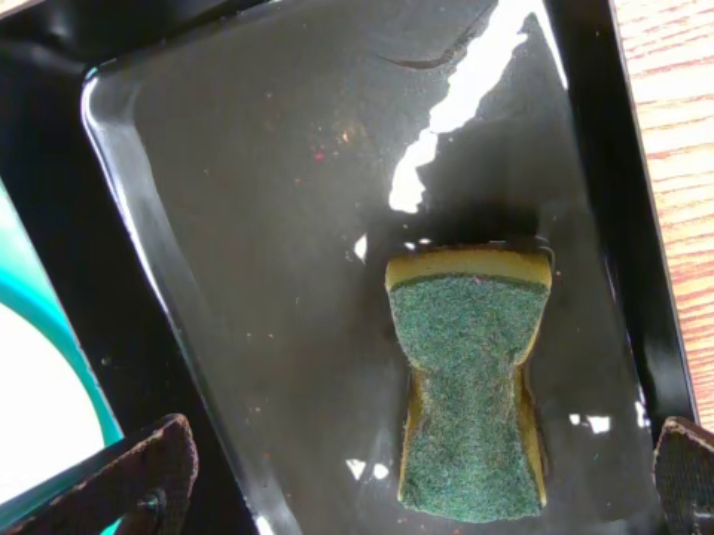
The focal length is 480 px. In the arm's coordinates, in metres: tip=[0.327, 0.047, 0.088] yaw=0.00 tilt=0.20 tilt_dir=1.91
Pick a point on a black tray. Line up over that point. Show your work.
Black tray: pixel (249, 193)
Where the gripper would land: (436, 327)
Error right in the picture ≈ -0.072 m
Error up in the picture ≈ 0.040 m
Picture right, in the arm's axes = (cos(yaw), sin(yaw)) = (cos(0.00), sin(0.00)) = (1.000, 0.000)
Picture up, in the arm's axes = (-sin(yaw), cos(yaw)) = (0.000, 1.000)
Move = error right × picture right + error up × picture up = -0.072 × (1.000, 0.000) + 0.040 × (0.000, 1.000) = (-0.072, 0.040) m
Goal = tip + move = (0.327, 0.047) + (-0.072, 0.040) = (0.255, 0.087) m
Length of the move = √((-0.072)² + 0.040²) = 0.082 m
Lined up to begin with (within 0.02 m)? 0.082 ≥ 0.02, so no
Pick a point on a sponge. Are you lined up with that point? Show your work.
Sponge: pixel (469, 390)
Where the gripper would land: (436, 327)
Error right in the picture ≈ 0.011 m
Error up in the picture ≈ -0.021 m
Picture right, in the arm's axes = (cos(yaw), sin(yaw)) = (cos(0.00), sin(0.00)) = (1.000, 0.000)
Picture up, in the arm's axes = (-sin(yaw), cos(yaw)) = (0.000, 1.000)
Move = error right × picture right + error up × picture up = 0.011 × (1.000, 0.000) + (-0.021) × (0.000, 1.000) = (0.011, -0.021) m
Goal = tip + move = (0.327, 0.047) + (0.011, -0.021) = (0.338, 0.026) m
Length of the move = √(0.011² + (-0.021)²) = 0.024 m
Lined up (within 0.02 m)? 0.024 ≥ 0.02, so no
